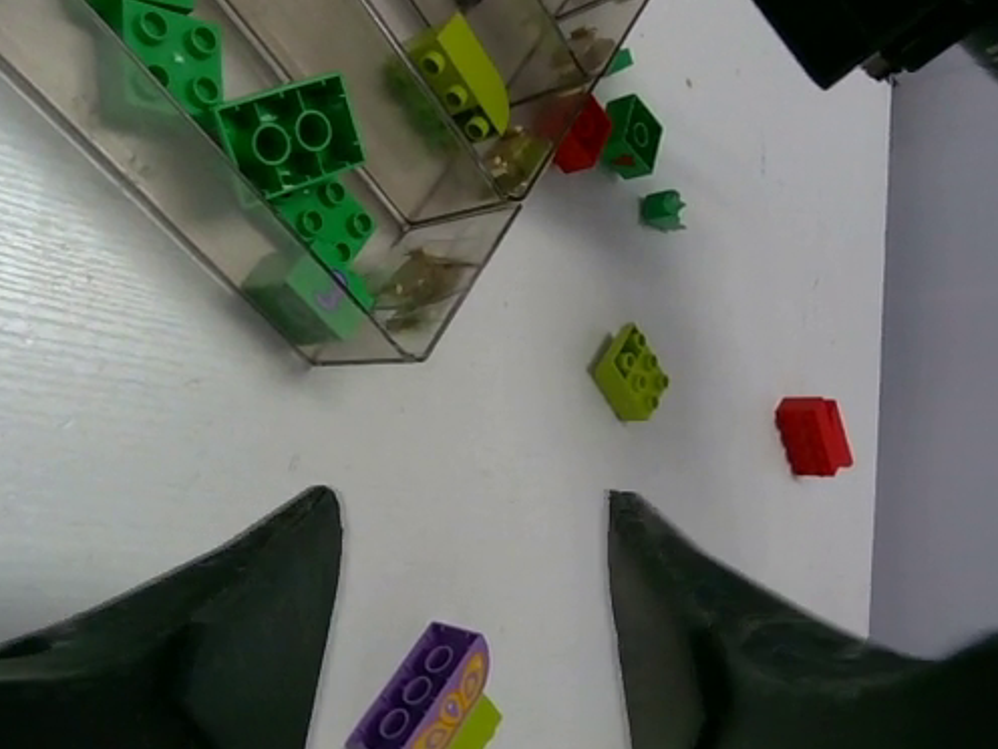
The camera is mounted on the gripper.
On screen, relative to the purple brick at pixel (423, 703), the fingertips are higher.
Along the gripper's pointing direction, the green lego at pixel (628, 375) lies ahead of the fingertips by 21 centimetres.
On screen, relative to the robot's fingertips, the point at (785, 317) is higher.
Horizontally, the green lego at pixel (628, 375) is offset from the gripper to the right.
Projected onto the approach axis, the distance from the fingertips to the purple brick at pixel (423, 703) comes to 3 centimetres.
